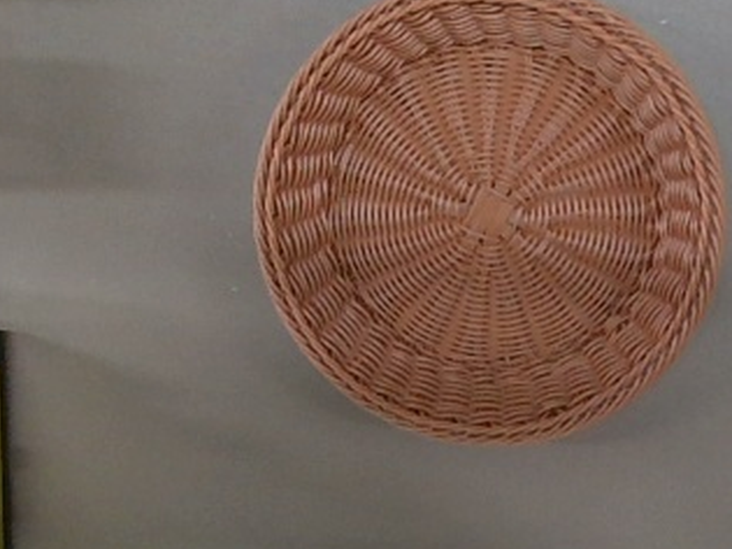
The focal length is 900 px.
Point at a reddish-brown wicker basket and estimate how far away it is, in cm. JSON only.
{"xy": [486, 222], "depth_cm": 60.1}
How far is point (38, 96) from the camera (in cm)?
61.5
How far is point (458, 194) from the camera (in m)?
0.60
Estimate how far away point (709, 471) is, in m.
0.65
